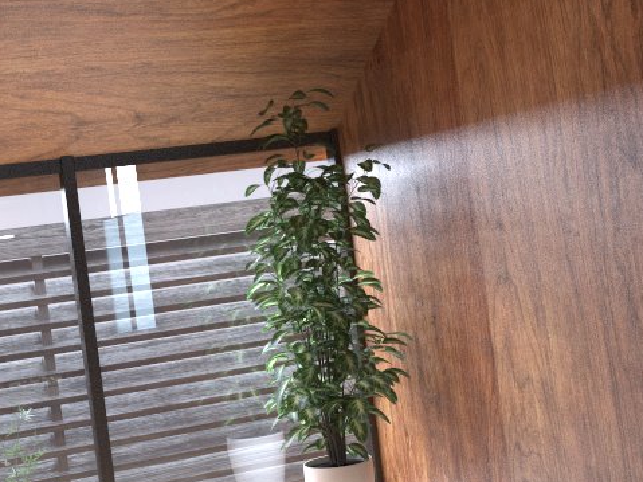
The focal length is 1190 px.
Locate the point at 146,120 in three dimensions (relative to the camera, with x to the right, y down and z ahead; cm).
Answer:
(-68, -47, 463)

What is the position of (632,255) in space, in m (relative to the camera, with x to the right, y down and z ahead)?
(0.87, 0.04, 3.44)

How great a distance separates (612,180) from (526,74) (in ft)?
1.66

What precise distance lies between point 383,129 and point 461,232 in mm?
655

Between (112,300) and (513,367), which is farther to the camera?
(112,300)

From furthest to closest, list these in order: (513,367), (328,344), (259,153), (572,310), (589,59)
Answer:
(259,153)
(328,344)
(513,367)
(572,310)
(589,59)

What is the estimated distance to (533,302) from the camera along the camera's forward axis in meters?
3.93

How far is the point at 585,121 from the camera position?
11.7ft

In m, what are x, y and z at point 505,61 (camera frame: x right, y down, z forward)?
(0.59, -0.58, 3.90)

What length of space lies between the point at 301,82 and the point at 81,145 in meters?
0.91

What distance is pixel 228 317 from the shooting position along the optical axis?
16.2 ft

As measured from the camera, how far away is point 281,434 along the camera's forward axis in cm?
500

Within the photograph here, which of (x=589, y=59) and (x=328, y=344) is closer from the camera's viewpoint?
(x=589, y=59)

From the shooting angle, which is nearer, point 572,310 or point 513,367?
point 572,310

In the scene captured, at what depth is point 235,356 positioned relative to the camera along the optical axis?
16.2 feet

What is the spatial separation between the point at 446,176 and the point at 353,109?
2.50 feet

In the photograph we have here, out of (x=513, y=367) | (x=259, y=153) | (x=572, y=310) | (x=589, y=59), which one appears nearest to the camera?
(x=589, y=59)

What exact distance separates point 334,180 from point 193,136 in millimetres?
654

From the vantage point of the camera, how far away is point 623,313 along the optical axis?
3.51 meters

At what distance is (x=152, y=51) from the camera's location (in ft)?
14.1

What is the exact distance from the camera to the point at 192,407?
191 inches

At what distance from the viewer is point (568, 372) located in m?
3.80

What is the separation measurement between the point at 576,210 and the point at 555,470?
88 cm
